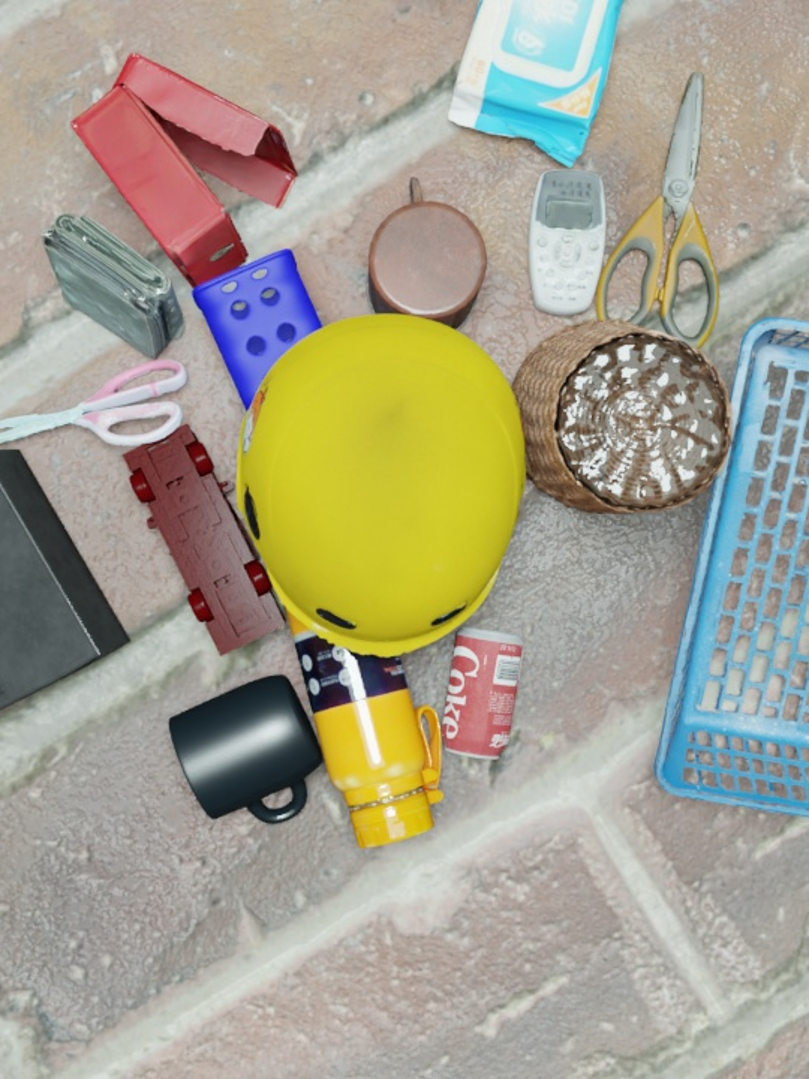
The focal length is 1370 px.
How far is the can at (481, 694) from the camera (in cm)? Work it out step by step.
Edge pixels: (492, 631), (471, 757)
Physical size across the view ≈ 10.0 cm
Size in pixels = √((492 - 471)² + (757 - 631)²) = 128 px
Distance from the camera = focal length × physical size / size in pixels = 1370 × 10.0 / 128 = 107.0 cm
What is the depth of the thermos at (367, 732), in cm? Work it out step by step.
Edge pixels: (292, 618), (361, 847)
Physical size across the view ≈ 18.2 cm
Size in pixels = √((361 - 292)² + (847 - 618)²) = 239 px
Distance from the camera = focal length × physical size / size in pixels = 1370 × 18.2 / 239 = 104.3 cm
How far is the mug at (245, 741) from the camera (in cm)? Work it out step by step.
Edge pixels: (222, 693), (281, 822)
Physical size across the view ≈ 10.9 cm
Size in pixels = √((281 - 222)² + (822 - 693)²) = 142 px
Distance from the camera = focal length × physical size / size in pixels = 1370 × 10.9 / 142 = 105.2 cm
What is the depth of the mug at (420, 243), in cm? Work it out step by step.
Edge pixels: (417, 178), (418, 317)
Physical size across the view ≈ 10.6 cm
Size in pixels = √((418 - 417)² + (317 - 178)²) = 139 px
Distance from the camera = focal length × physical size / size in pixels = 1370 × 10.6 / 139 = 104.5 cm
